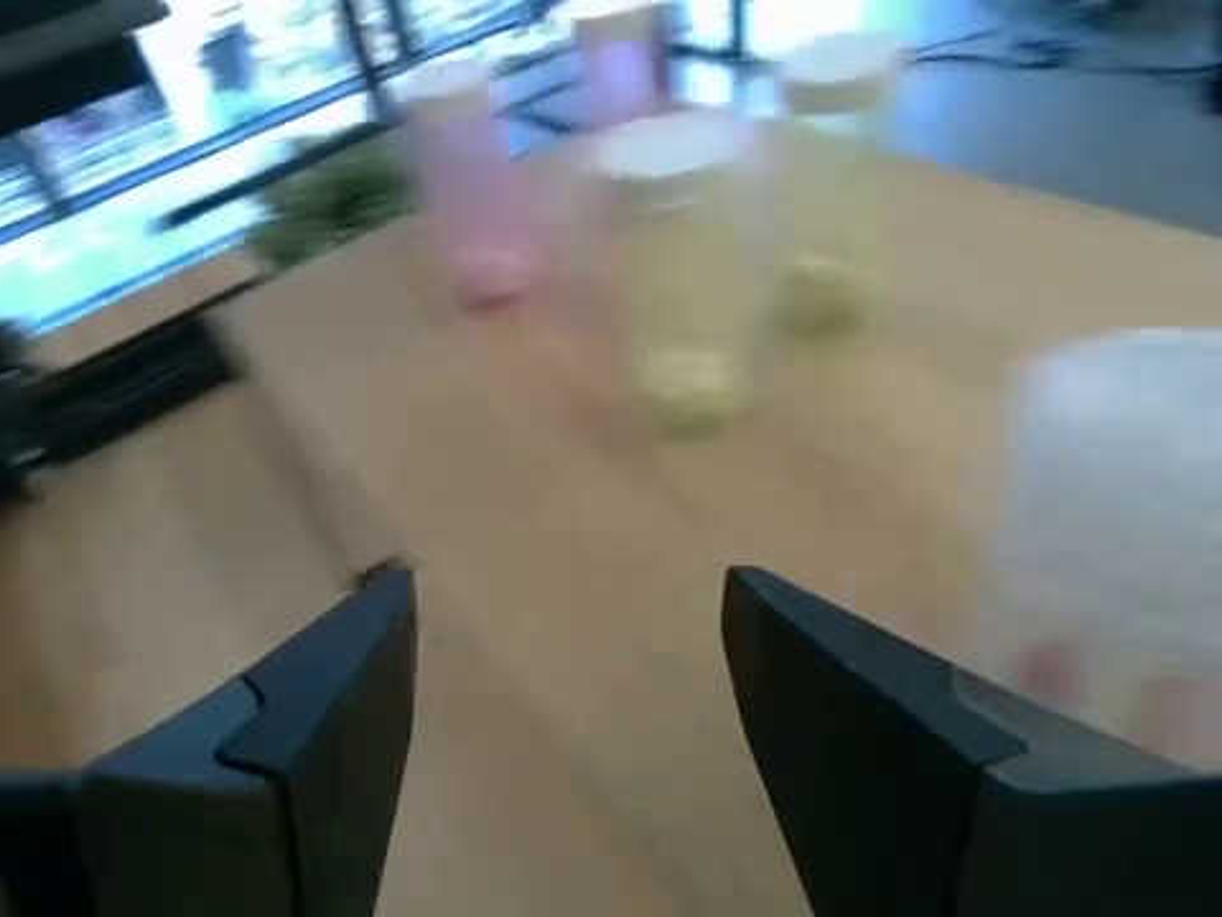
> What gripper opening do I need for the pink bottle at (x=474, y=194)? Roughly is fine. Write numbers in words.
Twenty-five millimetres.
> Depth check: which is nearer the camera, the pink bottle at (x=474, y=194) or the white cap at (x=836, y=75)?
The white cap.
> What's your best estimate of how long the pink bottle at (x=474, y=194) is? Roughly is fine. Write numbers in words.
Sixty-four millimetres.
